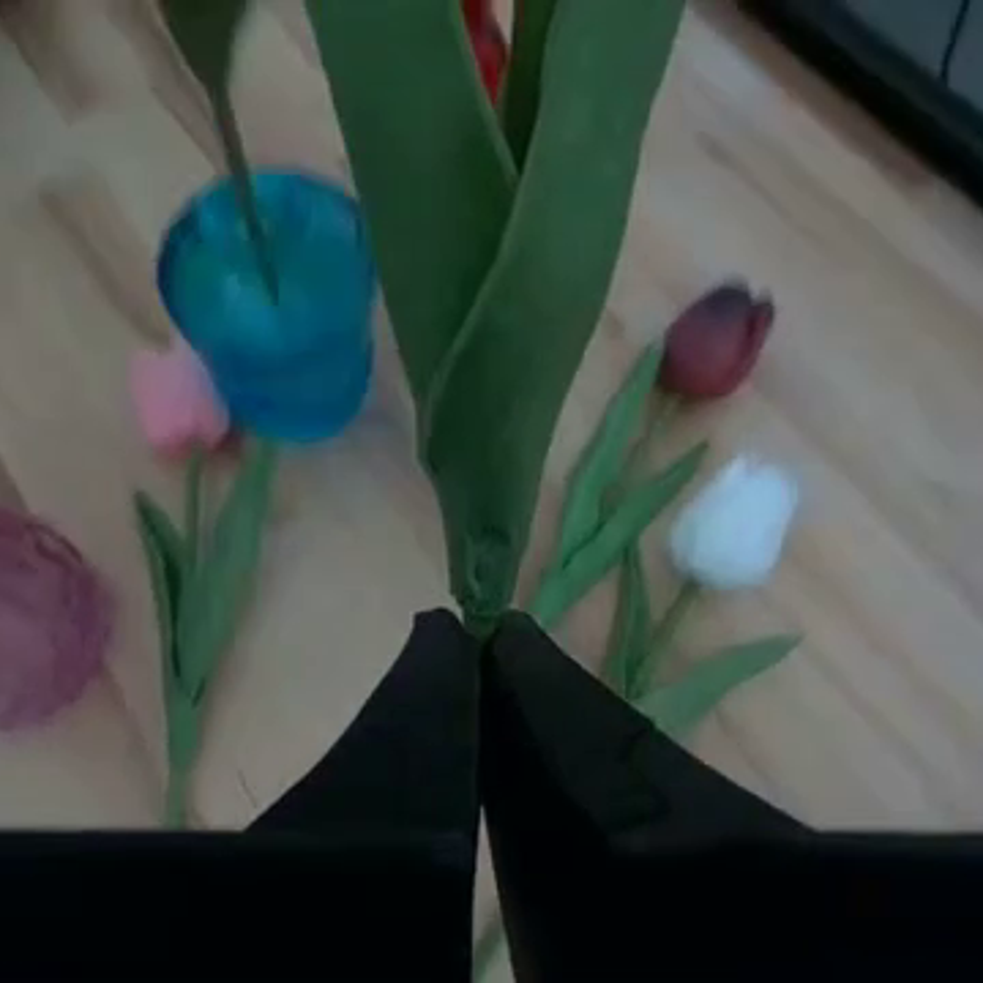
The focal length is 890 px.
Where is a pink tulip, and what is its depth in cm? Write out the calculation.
Location: (178, 402)
Edge pixels: (159, 350), (192, 448)
Apparent size = √((192 − 159)² + (448 − 350)²) = 103 px
Actual size ≈ 4.0 cm
Distance from the camera = focal length × actual size ÷ apparent size = 890 × 4.0 ÷ 103 = 34.6 cm
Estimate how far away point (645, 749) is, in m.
0.069
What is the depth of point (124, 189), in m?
0.387
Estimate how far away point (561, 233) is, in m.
0.087
